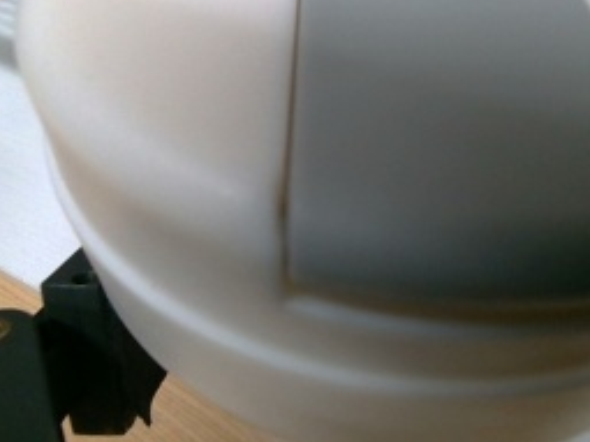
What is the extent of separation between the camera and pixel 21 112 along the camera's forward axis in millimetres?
226

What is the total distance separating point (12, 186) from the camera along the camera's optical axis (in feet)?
0.65

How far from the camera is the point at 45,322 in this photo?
7.9 centimetres

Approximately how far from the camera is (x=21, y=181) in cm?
19.9

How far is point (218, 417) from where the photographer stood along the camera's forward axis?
0.15 metres

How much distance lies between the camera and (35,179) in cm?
19.9

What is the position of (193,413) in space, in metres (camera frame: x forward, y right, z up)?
(0.154, -0.030, -0.057)

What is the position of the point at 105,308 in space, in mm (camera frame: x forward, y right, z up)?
(78, -28, -13)

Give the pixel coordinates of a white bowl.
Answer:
(336,193)

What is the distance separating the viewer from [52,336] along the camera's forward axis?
0.261 feet

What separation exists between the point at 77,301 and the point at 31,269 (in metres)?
0.11

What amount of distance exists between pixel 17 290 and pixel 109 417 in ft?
0.41

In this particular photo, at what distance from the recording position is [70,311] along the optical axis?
0.08 meters
